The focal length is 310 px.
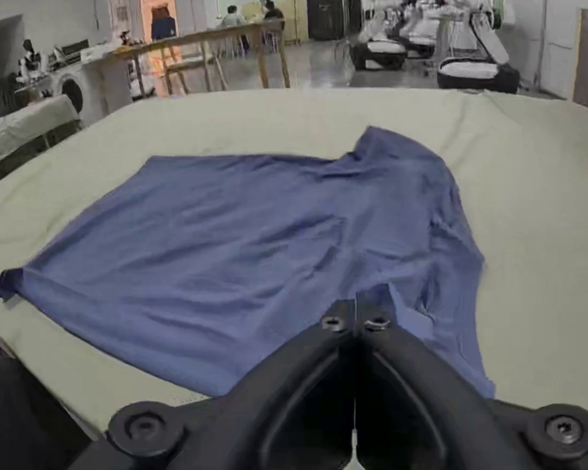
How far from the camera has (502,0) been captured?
1.93 meters

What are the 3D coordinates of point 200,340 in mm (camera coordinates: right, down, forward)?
(-95, 107, 293)

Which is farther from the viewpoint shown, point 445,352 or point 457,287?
point 457,287

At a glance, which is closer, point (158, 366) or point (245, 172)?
point (158, 366)

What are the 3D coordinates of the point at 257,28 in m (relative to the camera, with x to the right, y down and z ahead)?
(-0.281, -1.250, 1.600)

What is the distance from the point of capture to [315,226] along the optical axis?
0.40m

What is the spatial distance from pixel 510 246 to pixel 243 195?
0.40m

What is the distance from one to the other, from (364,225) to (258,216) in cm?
15.1

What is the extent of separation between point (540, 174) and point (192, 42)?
2.11m

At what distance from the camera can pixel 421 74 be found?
119.70 inches

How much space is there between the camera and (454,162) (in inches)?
19.34

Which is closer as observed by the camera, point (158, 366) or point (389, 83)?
point (158, 366)

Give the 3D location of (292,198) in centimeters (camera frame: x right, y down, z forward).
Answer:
(-0.2, -5.5, 46.1)

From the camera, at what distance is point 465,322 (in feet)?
0.86

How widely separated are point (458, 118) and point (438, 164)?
324 millimetres

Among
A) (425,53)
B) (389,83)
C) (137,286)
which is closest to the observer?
(137,286)

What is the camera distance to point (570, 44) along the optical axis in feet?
4.96

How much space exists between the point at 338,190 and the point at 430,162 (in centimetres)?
16.6

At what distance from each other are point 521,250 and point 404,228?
157 mm

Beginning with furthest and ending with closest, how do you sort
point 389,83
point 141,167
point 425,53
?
point 425,53 → point 389,83 → point 141,167

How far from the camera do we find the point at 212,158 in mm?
603

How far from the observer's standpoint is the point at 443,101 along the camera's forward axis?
0.79 metres

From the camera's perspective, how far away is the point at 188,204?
48.7 cm
